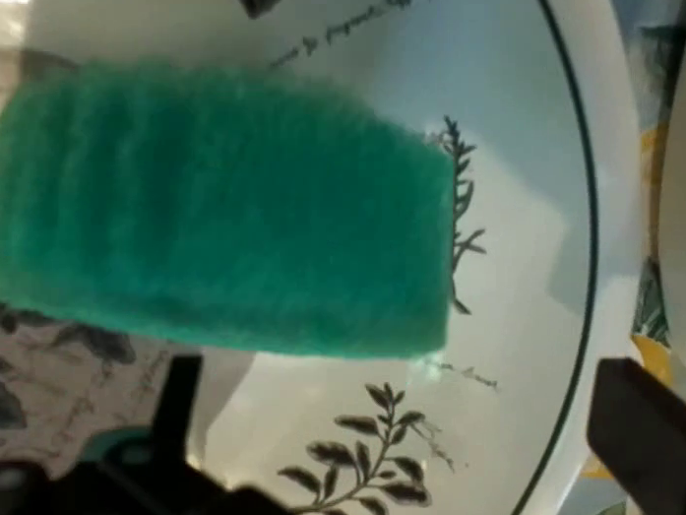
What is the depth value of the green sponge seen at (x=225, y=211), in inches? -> 5.9 inches.
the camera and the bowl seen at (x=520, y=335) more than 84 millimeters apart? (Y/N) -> Y.
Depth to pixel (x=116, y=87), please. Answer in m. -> 0.157 meters.
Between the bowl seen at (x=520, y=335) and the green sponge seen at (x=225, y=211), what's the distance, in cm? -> 9.6 centimeters.
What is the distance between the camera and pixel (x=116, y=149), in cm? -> 15.1 centimeters.
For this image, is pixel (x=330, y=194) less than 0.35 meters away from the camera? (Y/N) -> Y.
